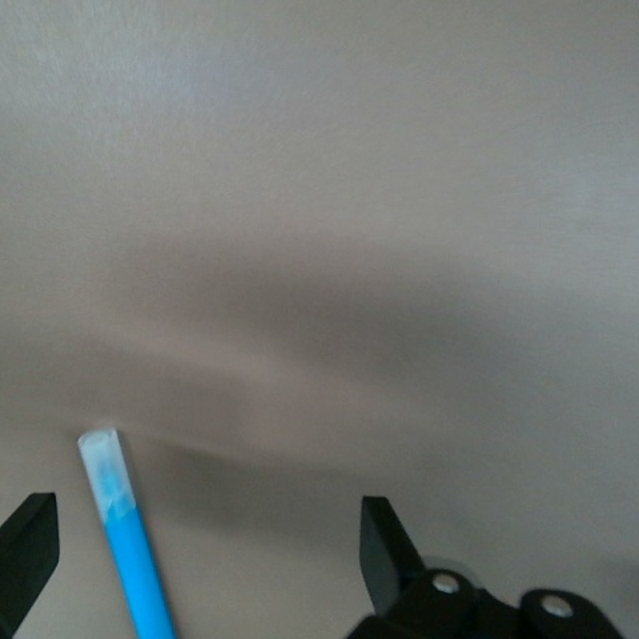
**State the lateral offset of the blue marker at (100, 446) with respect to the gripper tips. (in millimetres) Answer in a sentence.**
With respect to the gripper tips, the lateral displacement of the blue marker at (100, 446) is 49 mm to the left.

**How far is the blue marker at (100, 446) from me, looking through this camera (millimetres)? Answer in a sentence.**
The z-distance from the camera to the blue marker at (100, 446) is 207 mm.

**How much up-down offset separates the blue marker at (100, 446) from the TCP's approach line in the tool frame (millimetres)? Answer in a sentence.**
In the wrist view, the vertical jog that puts the tool tip in line with the blue marker at (100, 446) is 4 mm up.

